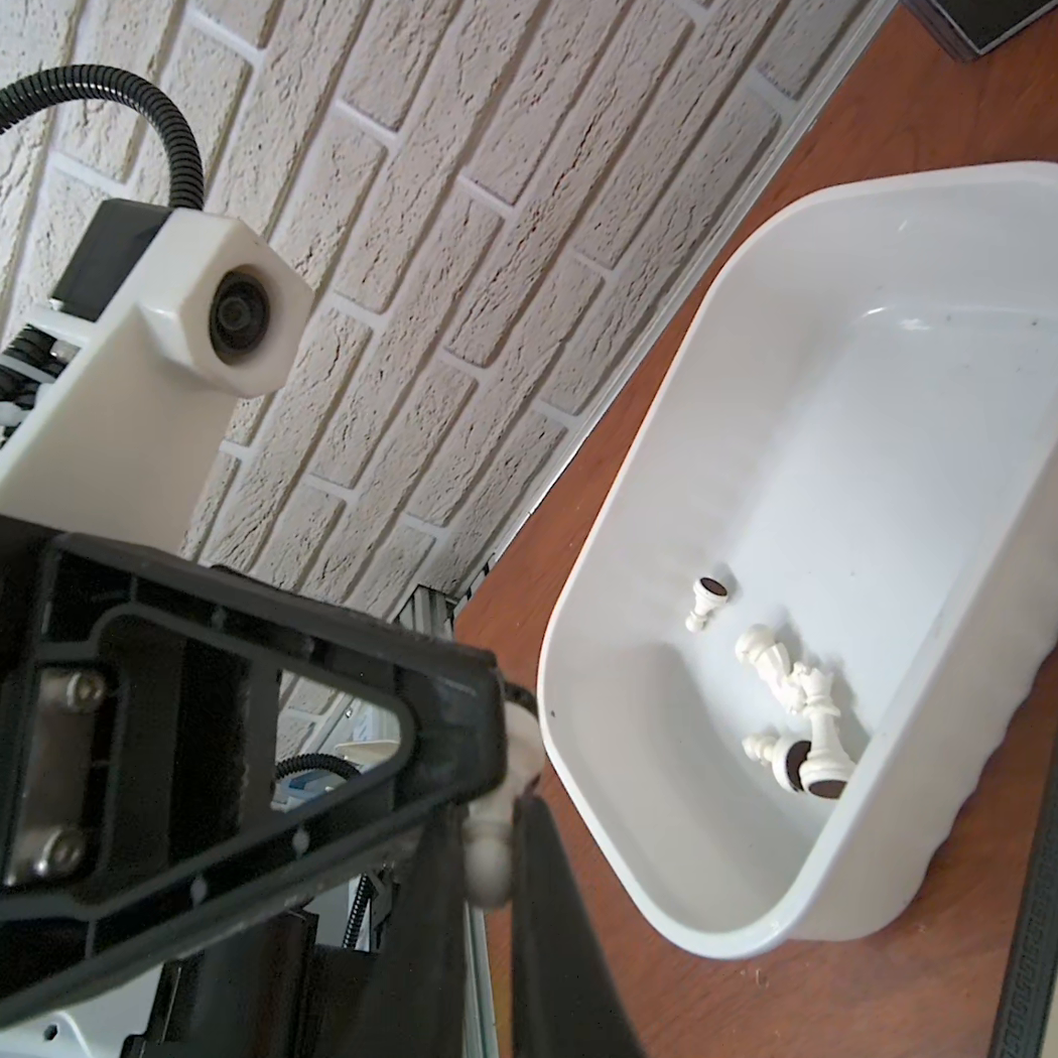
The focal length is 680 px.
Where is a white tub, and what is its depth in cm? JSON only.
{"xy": [919, 385], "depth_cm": 27.3}
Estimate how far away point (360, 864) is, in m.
0.096
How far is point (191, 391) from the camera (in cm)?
15.3
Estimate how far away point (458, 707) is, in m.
0.098
